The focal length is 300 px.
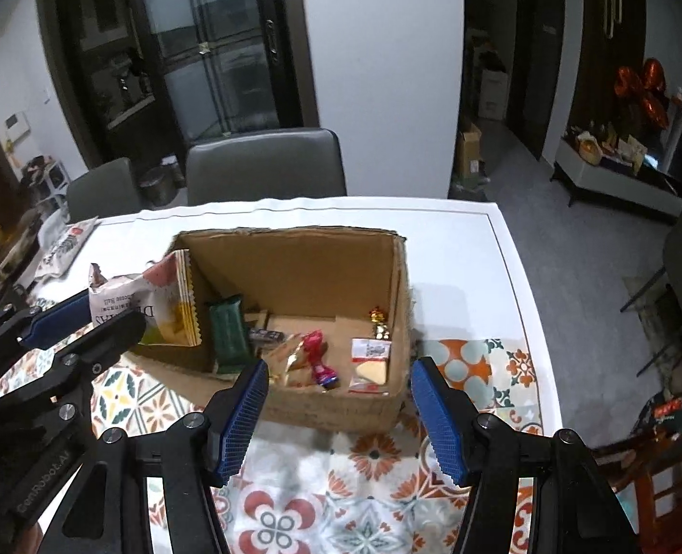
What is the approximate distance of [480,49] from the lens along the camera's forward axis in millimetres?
2274

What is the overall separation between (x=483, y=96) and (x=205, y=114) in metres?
2.763

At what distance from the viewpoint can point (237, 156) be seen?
57.5cm

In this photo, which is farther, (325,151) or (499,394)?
(325,151)

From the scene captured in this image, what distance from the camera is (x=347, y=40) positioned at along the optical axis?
86.0 centimetres

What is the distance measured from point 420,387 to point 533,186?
229.9 centimetres

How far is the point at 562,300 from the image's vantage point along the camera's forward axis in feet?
3.814

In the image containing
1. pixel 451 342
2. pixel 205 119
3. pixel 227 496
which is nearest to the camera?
pixel 227 496

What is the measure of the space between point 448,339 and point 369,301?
0.112 m

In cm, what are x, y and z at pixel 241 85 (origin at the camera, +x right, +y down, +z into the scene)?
(-45.8, -88.7, 111.3)

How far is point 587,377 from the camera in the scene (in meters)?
0.895

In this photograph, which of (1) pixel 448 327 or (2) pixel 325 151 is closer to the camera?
(1) pixel 448 327

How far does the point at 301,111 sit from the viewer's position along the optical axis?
1.119 meters

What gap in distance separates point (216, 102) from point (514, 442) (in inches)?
62.05

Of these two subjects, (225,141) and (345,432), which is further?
(225,141)

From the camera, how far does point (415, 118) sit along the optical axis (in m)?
1.089

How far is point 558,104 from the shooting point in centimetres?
154.9

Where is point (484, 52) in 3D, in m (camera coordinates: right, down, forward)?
(1.575, -2.467, 2.280)

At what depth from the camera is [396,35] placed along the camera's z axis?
0.824 metres

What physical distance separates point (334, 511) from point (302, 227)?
280mm

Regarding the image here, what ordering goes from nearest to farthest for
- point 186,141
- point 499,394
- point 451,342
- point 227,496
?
point 227,496 < point 499,394 < point 451,342 < point 186,141

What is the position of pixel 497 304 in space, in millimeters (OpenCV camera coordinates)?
(216, 37, 369)

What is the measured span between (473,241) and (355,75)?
0.914 meters
